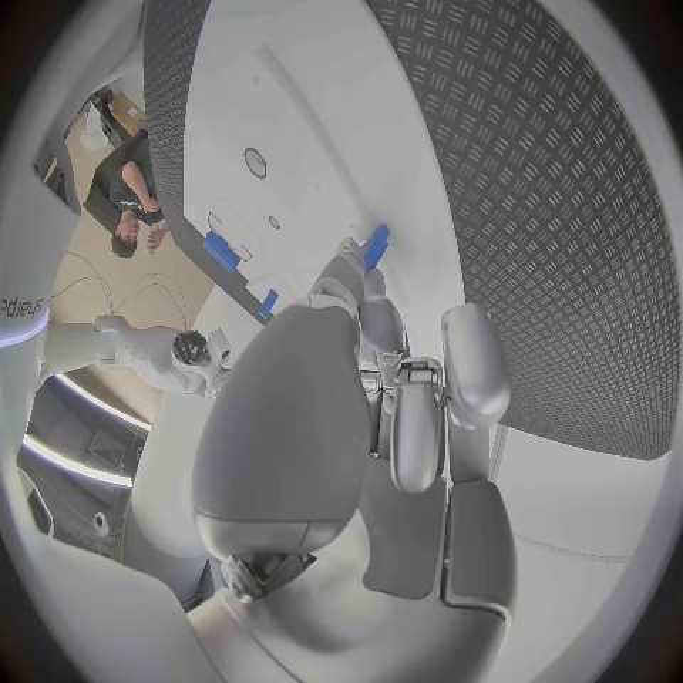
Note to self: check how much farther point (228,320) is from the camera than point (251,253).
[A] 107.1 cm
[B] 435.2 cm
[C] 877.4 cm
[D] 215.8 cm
[A]
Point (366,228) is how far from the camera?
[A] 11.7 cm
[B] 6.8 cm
[A]
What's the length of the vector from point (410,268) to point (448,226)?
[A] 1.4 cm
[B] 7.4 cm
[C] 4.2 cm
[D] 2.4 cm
[C]
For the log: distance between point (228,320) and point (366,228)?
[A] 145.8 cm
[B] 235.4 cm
[A]
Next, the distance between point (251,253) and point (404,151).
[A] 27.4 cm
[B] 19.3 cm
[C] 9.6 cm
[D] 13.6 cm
[B]
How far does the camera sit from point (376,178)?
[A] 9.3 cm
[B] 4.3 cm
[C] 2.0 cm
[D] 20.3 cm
[A]
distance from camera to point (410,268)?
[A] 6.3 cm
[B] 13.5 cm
[B]
